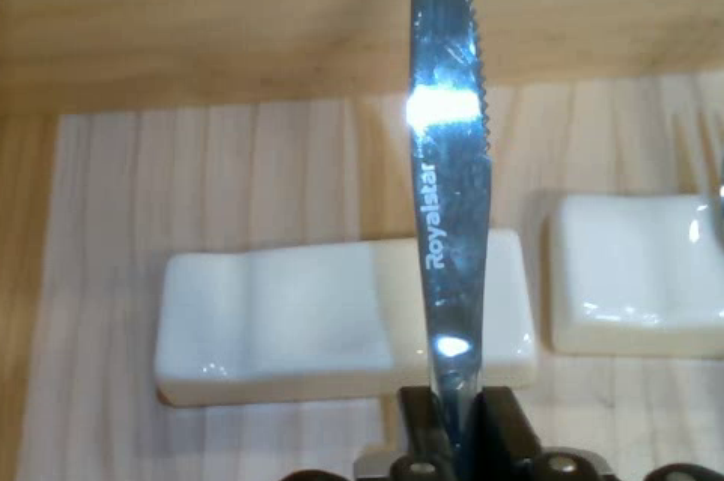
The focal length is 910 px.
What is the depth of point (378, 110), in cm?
29.8
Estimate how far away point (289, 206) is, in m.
0.290
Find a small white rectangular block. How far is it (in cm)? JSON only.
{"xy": [646, 281], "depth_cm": 24.4}
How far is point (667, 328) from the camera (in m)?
0.241
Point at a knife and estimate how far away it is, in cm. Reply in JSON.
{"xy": [446, 101], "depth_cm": 17.1}
